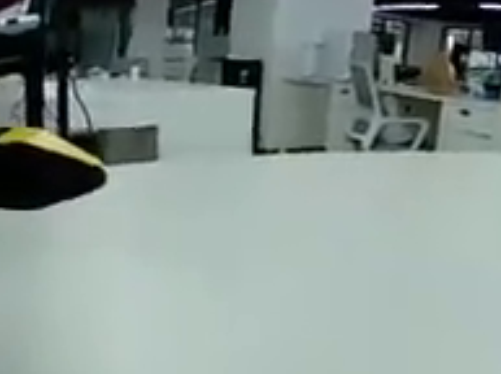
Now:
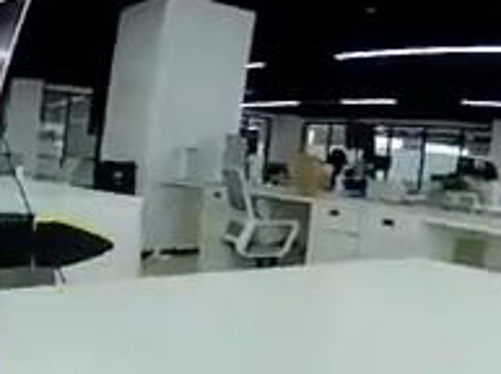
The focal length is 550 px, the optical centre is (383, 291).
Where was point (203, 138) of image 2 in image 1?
[329, 35]
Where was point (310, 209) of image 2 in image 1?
[440, 107]
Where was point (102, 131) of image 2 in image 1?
[228, 31]
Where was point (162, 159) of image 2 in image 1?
[288, 56]
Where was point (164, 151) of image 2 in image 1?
[291, 48]
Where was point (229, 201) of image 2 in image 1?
[357, 98]
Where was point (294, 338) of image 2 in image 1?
[332, 230]
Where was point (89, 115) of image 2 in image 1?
[215, 17]
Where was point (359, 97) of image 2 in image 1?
[497, 1]
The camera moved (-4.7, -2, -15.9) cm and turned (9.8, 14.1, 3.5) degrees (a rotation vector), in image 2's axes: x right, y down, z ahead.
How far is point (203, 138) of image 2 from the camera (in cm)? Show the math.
In image 1: (329, 35)
Lens distortion: too large to triangulate
Depth ~ 506.0 cm
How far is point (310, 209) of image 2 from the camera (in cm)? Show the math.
In image 1: (440, 107)
Lens distortion: too large to triangulate
Depth ~ 361.0 cm
